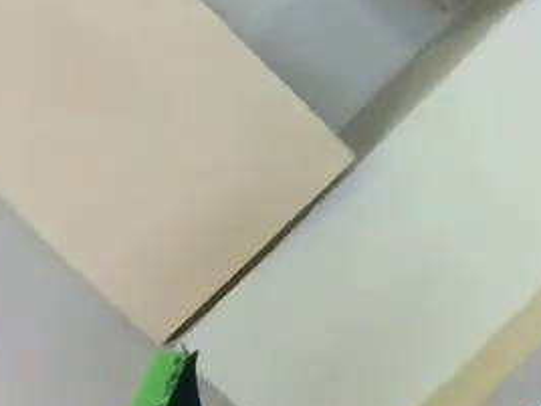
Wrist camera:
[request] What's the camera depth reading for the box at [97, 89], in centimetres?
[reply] The box at [97, 89] lies at roughly 30.3cm from the camera.
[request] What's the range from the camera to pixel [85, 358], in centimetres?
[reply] In camera coordinates, pixel [85, 358] has a depth of 43.9cm.
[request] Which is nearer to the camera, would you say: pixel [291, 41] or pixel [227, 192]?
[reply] Of pixel [291, 41] and pixel [227, 192], nearest the camera position is pixel [227, 192].
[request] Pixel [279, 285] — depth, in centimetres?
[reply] The camera's distance to pixel [279, 285] comes out to 32.0cm.
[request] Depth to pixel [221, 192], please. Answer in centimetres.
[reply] Pixel [221, 192] sits 30.9cm from the camera.
